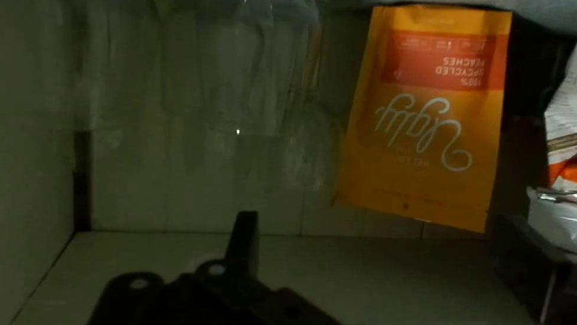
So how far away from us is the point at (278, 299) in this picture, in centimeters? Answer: It's about 9.3 cm away.
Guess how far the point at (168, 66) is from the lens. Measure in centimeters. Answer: 35.4 cm from the camera.
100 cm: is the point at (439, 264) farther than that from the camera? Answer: no
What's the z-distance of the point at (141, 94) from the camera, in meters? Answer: Estimated at 0.430 m.
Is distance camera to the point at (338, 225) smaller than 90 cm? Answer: yes
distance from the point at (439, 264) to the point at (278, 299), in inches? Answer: Straight line: 17.9 in.
